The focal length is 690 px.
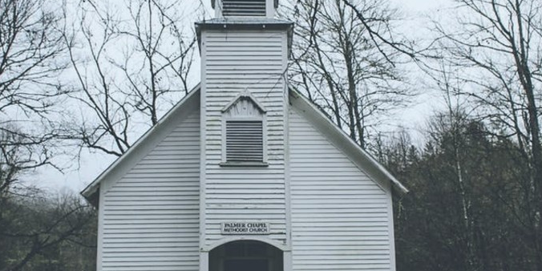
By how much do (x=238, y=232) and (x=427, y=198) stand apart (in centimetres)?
1821

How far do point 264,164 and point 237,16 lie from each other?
4.05m

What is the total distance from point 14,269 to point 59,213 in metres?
16.7

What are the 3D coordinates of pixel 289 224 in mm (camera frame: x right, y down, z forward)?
(456, 2165, 16747)

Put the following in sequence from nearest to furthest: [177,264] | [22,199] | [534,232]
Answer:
[177,264], [534,232], [22,199]

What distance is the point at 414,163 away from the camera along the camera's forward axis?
121 feet

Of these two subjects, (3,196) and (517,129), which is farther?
(3,196)

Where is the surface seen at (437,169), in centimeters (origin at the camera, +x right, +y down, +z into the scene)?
(780, 159, 3241)

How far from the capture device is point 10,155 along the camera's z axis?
25.0 metres

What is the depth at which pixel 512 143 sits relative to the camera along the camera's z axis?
25.8 metres

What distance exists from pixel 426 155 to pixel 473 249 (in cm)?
740

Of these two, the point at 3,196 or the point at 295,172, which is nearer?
the point at 295,172

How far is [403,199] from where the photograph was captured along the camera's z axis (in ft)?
118

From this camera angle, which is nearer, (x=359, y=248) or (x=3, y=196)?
(x=359, y=248)

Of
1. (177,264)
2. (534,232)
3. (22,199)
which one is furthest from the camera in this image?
(22,199)

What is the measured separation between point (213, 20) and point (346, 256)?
22.6ft

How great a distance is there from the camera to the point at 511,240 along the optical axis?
28321 mm

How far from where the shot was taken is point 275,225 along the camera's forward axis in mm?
16605

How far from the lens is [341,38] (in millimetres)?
17401

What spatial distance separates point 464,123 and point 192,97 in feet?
44.9

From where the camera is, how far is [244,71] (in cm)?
1747

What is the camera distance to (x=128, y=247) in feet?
56.8

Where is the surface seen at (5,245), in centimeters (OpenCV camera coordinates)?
(-1464, 607, 3801)
